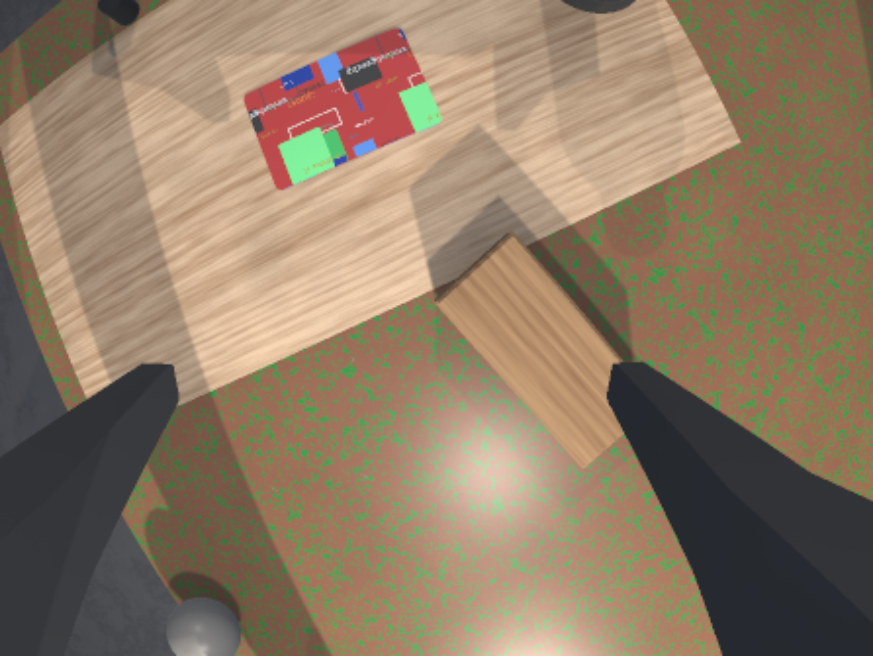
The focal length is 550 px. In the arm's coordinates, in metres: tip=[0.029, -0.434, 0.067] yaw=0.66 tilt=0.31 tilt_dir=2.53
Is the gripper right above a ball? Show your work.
Ball: pixel (204, 633)
Going straight down, the gripper lands at: (421, 317)
Error right in the picture ≈ -0.109 m
Error up in the picture ≈ -0.167 m
Picture right, in the arm's axes = (cos(yaw), sin(yaw)) = (cos(0.66), sin(0.66)) = (0.790, 0.613)
Picture up, in the arm's axes = (-sin(yaw), cos(yaw)) = (-0.613, 0.790)
Move = error right × picture right + error up × picture up = -0.109 × (0.790, 0.613) + (-0.167) × (-0.613, 0.790) = (0.016, -0.199) m
Goal = tip + move = (0.029, -0.434) + (0.016, -0.199) = (0.045, -0.633) m
Length of the move = √(0.016² + (-0.199)²) = 0.200 m
Lined up (within 0.02 m)? 0.200 ≥ 0.02, so no
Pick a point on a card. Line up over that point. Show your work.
Card: pixel (341, 108)
Going straight down, the gripper lands at: (421, 317)
Error right in the picture ≈ -0.038 m
Error up in the picture ≈ 0.100 m
Picture right, in the arm's axes = (cos(yaw), sin(yaw)) = (cos(0.66), sin(0.66)) = (0.790, 0.613)
Picture up, in the arm's axes = (-sin(yaw), cos(yaw)) = (-0.613, 0.790)
Move = error right × picture right + error up × picture up = -0.038 × (0.790, 0.613) + 0.100 × (-0.613, 0.790) = (-0.091, 0.056) m
Goal = tip + move = (0.029, -0.434) + (-0.091, 0.056) = (-0.062, -0.378) m
Length of the move = √((-0.091)² + 0.056²) = 0.107 m
Lined up before moving (within 0.02 m)? 0.107 ≥ 0.02, so no
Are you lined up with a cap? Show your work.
Cap: pixel (118, 6)
Going straight down, the gripper lands at: (421, 317)
Error right in the picture ≈ -0.158 m
Error up in the picture ≈ 0.166 m
Picture right, in the arm's axes = (cos(yaw), sin(yaw)) = (cos(0.66), sin(0.66)) = (0.790, 0.613)
Picture up, in the arm's axes = (-sin(yaw), cos(yaw)) = (-0.613, 0.790)
Move = error right × picture right + error up × picture up = -0.158 × (0.790, 0.613) + 0.166 × (-0.613, 0.790) = (-0.227, 0.034) m
Goal = tip + move = (0.029, -0.434) + (-0.227, 0.034) = (-0.198, -0.400) m
Length of the move = √((-0.227)² + 0.034²) = 0.230 m
Lined up (within 0.02 m)? 0.230 ≥ 0.02, so no
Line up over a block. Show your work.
Block: pixel (537, 345)
Going straight down, the gripper lands at: (421, 317)
Error right in the picture ≈ 0.049 m
Error up in the picture ≈ -0.008 m
Picture right, in the arm's axes = (cos(yaw), sin(yaw)) = (cos(0.66), sin(0.66)) = (0.790, 0.613)
Picture up, in the arm's axes = (-sin(yaw), cos(yaw)) = (-0.613, 0.790)
Move = error right × picture right + error up × picture up = 0.049 × (0.790, 0.613) + (-0.008) × (-0.613, 0.790) = (0.044, 0.024) m
Goal = tip + move = (0.029, -0.434) + (0.044, 0.024) = (0.073, -0.410) m
Length of the move = √(0.044² + 0.024²) = 0.050 m
Lined up before moving (within 0.02 m)? 0.050 ≥ 0.02, so no
